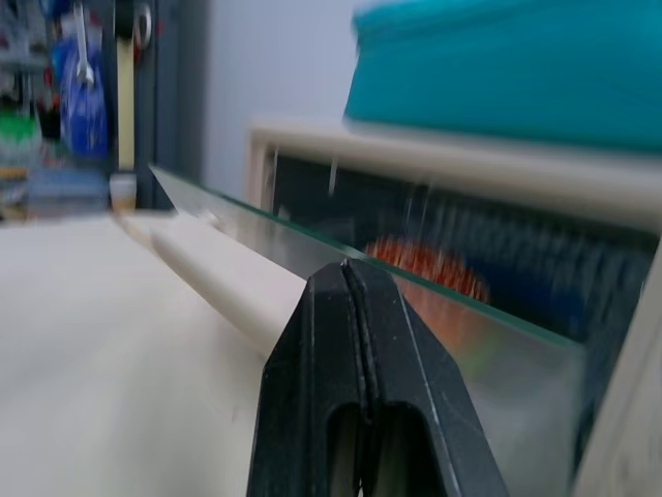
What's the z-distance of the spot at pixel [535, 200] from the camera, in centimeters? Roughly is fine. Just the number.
18

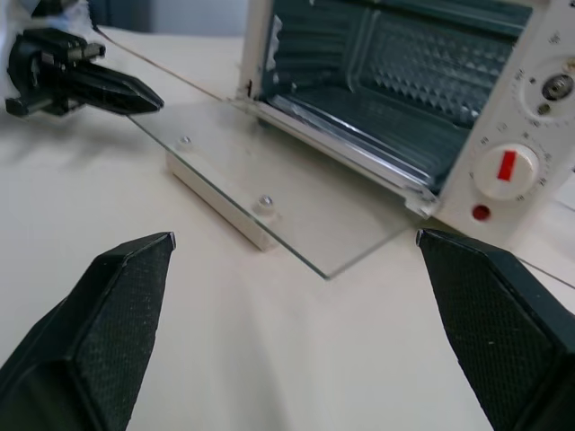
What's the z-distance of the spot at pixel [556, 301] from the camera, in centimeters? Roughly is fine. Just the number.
6

